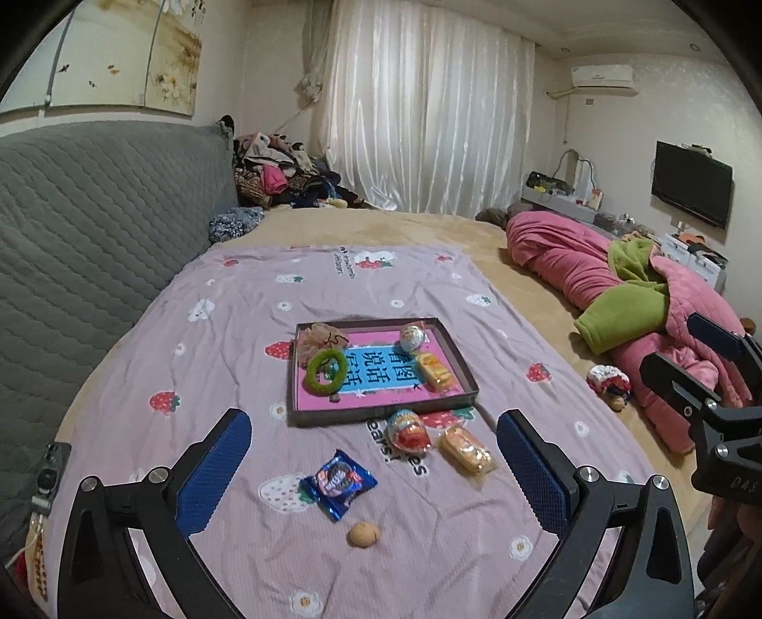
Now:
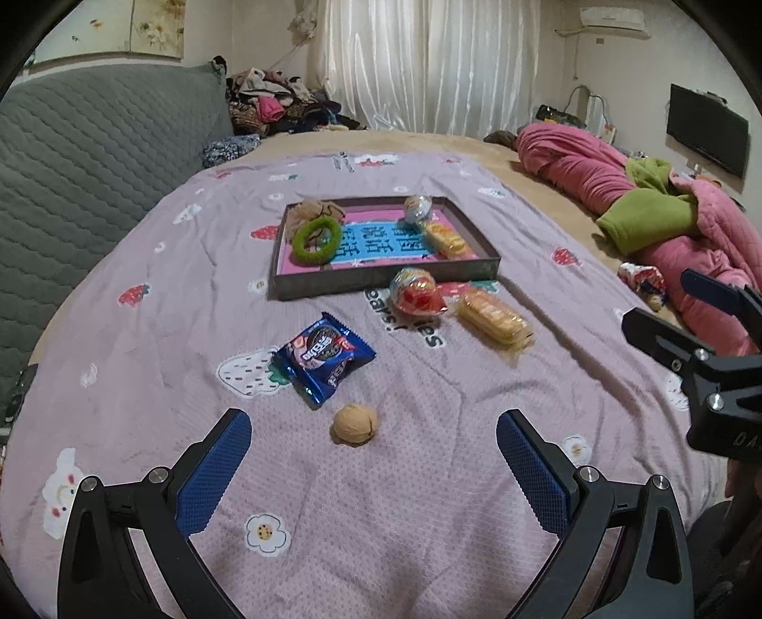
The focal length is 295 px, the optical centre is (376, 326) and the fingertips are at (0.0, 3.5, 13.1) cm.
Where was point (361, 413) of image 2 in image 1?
[369, 528]
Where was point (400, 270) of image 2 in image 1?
[396, 412]
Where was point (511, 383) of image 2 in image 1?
[474, 503]
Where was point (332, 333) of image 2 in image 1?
[345, 468]
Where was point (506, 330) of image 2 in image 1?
[474, 464]
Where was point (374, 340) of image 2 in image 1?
[375, 470]
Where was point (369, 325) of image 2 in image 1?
[372, 457]
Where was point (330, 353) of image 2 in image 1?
[345, 484]
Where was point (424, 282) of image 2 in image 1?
[414, 426]
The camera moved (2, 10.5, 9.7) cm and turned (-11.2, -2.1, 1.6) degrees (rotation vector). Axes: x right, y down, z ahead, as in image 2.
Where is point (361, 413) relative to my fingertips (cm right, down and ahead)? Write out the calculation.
In image 1: (369, 528)
Lens distortion: too large to triangulate
Estimated depth ≈ 21.5 cm
Right of the camera ≈ -1.1 cm
Down from the camera ≈ 6.5 cm
Offset = (right, down, depth) - fingertips = (-1.1, 6.5, 21.5) - (0.0, 3.5, 13.1) = (-1.1, 3.0, 8.4) cm
Between the fingers? no
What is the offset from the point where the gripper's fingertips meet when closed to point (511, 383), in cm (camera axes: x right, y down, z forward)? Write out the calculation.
In image 1: (474, 503)
Lens distortion: too large to triangulate
Estimated depth ≈ 24.9 cm
Right of the camera ≈ 12.5 cm
Down from the camera ≈ 5.3 cm
Offset = (right, down, depth) - fingertips = (12.5, 5.3, 24.9) - (0.0, 3.5, 13.1) = (12.5, 1.8, 11.8) cm
Between the fingers? no
